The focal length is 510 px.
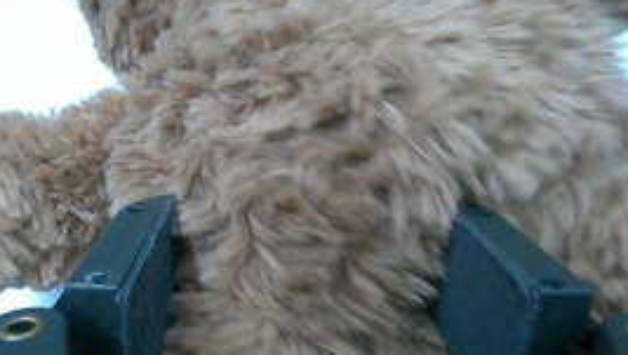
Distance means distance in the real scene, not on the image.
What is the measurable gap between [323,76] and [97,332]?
0.060m

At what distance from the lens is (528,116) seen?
0.331 ft

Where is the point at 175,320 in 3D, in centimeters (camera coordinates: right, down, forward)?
(-2.6, 2.6, 9.1)

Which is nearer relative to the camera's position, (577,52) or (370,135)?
(370,135)

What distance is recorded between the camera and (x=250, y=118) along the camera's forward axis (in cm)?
10.2

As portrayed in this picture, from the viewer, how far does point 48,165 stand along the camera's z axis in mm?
115

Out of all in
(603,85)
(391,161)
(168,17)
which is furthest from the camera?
(168,17)

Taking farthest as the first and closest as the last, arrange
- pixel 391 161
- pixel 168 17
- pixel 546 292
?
pixel 168 17 → pixel 391 161 → pixel 546 292

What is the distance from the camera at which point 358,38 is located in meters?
0.108

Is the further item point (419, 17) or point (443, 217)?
point (419, 17)

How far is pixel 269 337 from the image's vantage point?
0.289ft

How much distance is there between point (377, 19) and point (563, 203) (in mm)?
53

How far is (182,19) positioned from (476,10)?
0.079m

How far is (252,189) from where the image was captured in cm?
9.3

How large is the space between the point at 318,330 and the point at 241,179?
0.101 ft

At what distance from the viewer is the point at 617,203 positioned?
10.7 cm

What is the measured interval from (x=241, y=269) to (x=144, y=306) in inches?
0.82

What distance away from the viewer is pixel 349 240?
0.092 metres

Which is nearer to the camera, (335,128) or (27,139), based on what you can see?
(335,128)

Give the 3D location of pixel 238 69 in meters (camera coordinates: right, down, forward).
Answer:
(-0.017, -0.024, 0.111)

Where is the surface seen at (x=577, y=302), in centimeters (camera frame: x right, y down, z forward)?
(3.6, 1.7, 7.4)

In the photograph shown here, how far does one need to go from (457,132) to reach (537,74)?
2.5 cm

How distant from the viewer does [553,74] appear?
0.362 feet
